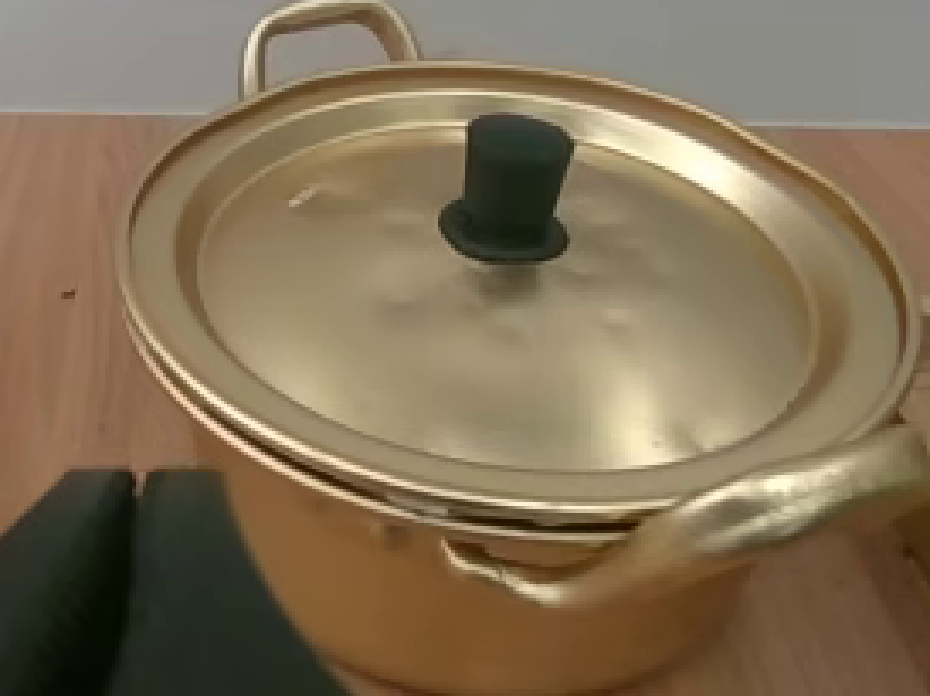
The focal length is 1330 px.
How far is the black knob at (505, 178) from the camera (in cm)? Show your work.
True size ≈ 3.2 cm
Edge pixels: (502, 263), (508, 114)
Size in pixels = √((508 − 502)² + (263 − 114)²) = 149 px
Distance from the camera = focal length × true size / size in pixels = 1330 × 3.2 / 149 = 28.6 cm
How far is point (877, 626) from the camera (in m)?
0.29
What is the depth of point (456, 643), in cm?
25.6
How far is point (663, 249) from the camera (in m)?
0.29
